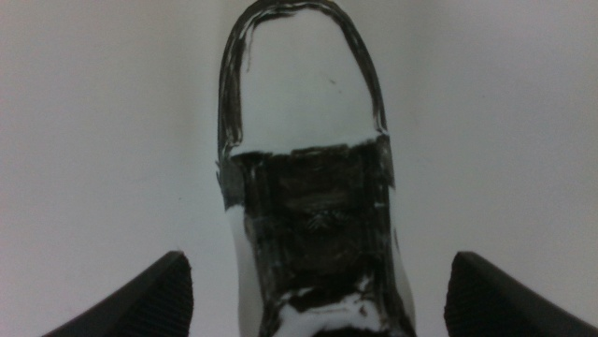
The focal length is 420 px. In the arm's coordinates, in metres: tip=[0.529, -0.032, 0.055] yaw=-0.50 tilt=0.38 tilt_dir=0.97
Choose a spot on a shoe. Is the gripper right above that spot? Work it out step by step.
Shoe: at (313, 178)
Spot straight below the gripper: (322, 280)
Error right in the image ≈ -0.003 m
Error up in the image ≈ 0.029 m
Image right, in the arm's axes = (cos(yaw), sin(yaw)) = (cos(-0.50), sin(-0.50)) = (0.878, -0.479)
Image up, in the arm's axes = (-sin(yaw), cos(yaw)) = (0.479, 0.878)
Move = error right * image right + error up * image up = -0.003 * (0.878, -0.479) + 0.029 * (0.479, 0.878) = (0.011, 0.027) m
New position = tip + move = (0.529, -0.032) + (0.011, 0.027) = (0.540, -0.005) m
Distance to move = sqrt(0.011^2 + 0.027^2) = 0.029 m
Lined up (within 0.02 m)? 0.029 >= 0.02, so no
